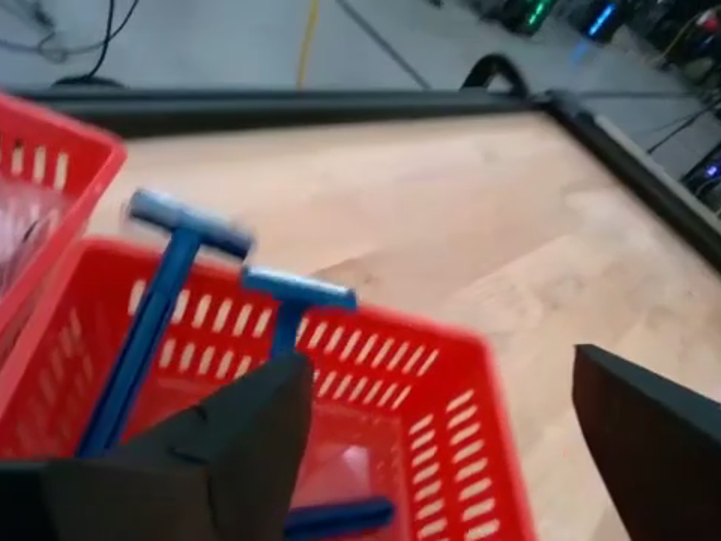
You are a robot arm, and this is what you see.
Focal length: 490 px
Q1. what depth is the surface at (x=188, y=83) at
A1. approx. 180.8 centimeters

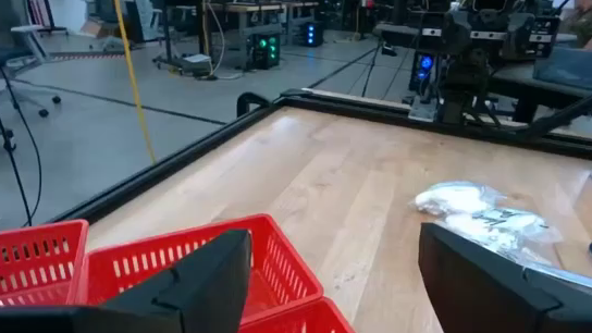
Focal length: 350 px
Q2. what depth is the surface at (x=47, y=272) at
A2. approx. 30.2 centimeters

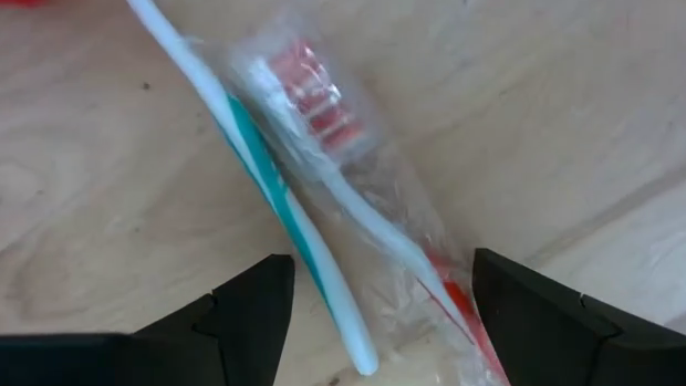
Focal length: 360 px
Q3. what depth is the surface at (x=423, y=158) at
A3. approx. 10.1 centimeters

